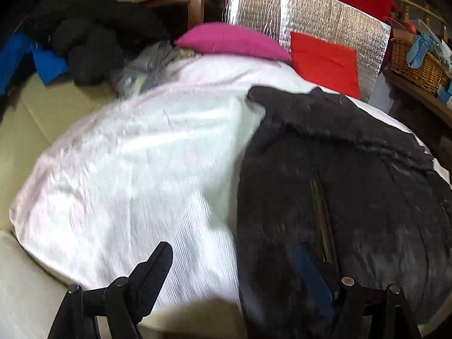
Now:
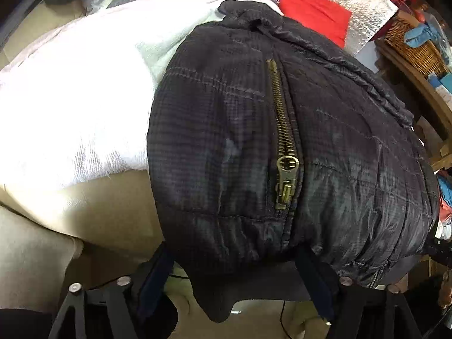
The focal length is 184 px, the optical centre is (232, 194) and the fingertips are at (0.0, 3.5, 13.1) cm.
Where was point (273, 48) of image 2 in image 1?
[310, 161]
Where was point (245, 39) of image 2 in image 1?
[287, 158]
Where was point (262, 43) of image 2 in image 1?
[301, 156]
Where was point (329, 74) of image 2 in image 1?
[358, 166]
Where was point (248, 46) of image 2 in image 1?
[292, 172]
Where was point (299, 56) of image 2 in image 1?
[332, 155]
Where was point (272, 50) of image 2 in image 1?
[310, 163]
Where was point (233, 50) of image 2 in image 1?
[282, 186]
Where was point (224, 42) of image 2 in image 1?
[273, 176]
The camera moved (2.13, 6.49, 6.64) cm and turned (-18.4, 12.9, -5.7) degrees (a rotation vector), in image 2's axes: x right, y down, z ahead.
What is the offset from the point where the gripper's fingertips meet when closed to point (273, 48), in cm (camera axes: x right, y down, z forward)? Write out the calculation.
Match in image 1: (310, 161)
Lens distortion: too large to triangulate
Depth by eye: about 17.5 cm
Right of the camera: about 5.2 cm
Down from the camera: about -18.6 cm
Offset = (right, down, depth) - fingertips = (5.2, -18.6, 17.5) - (0.0, 3.5, 13.1) = (5.2, -22.1, 4.4) cm
Between the fingers? no
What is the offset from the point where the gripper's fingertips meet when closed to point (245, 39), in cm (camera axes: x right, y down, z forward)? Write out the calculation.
Match in image 1: (287, 158)
Lens distortion: too large to triangulate
Depth by eye: about 16.6 cm
Right of the camera: about 1.7 cm
Down from the camera: about -19.2 cm
Offset = (right, down, depth) - fingertips = (1.7, -19.2, 16.6) - (0.0, 3.5, 13.1) = (1.7, -22.7, 3.5) cm
Between the fingers? no
